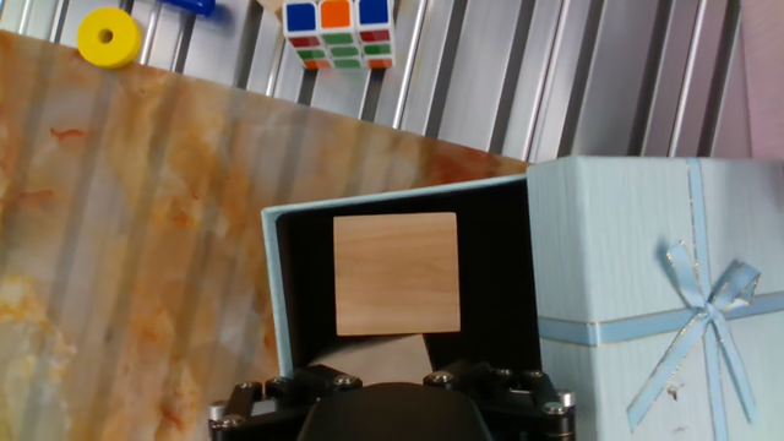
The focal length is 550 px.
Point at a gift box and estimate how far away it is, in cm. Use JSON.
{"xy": [657, 230], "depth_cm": 24.8}
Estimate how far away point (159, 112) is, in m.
0.34
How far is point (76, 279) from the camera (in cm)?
33.3
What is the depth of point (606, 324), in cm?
23.1
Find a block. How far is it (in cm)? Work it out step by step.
Location: (396, 249)
Edges: (335, 276), (457, 272)
Size in the image = sqrt((457 - 335)**2 + (276 - 272)**2) = 122 px
Actual size ~ 5.9 cm
Distance = focal length * actual size / size in the image = 550 * 5.9 / 122 = 26.6 cm
